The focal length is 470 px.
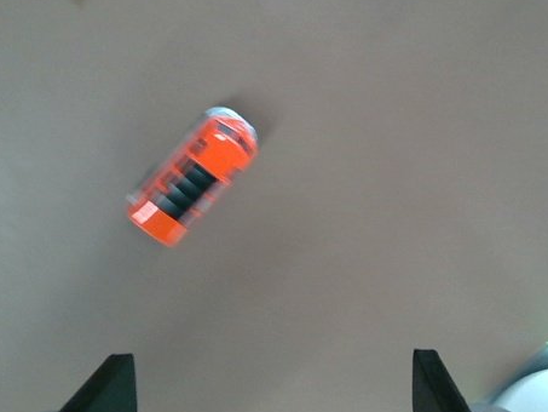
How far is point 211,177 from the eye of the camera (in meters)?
0.38

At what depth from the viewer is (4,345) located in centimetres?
47.9

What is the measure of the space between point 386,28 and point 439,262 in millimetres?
254

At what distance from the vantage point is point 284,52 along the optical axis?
1.286 ft

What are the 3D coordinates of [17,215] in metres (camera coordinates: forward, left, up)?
(0.426, 0.224, -0.007)

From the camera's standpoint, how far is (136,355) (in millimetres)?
502

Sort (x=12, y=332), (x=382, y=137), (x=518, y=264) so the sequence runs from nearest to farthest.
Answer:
(x=382, y=137), (x=12, y=332), (x=518, y=264)

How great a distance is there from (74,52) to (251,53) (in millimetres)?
139

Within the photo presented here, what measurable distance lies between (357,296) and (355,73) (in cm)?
23.7

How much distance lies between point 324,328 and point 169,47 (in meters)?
0.33

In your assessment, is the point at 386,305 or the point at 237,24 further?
the point at 386,305

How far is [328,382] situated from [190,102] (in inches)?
13.97

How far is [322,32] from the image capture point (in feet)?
1.27

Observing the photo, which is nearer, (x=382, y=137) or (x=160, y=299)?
(x=382, y=137)

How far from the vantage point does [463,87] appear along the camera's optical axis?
1.380ft

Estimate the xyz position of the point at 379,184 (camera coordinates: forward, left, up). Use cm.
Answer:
(45.3, -10.3, 2.1)

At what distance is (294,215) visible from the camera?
457mm

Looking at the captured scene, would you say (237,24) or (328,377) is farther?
(328,377)

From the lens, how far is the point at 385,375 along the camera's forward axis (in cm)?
55.8

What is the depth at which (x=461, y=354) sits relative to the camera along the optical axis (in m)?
0.56

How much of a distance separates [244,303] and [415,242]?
7.42 inches

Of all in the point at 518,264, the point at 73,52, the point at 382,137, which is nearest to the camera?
the point at 73,52

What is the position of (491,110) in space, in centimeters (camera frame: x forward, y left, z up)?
(43.4, -21.0, 9.1)
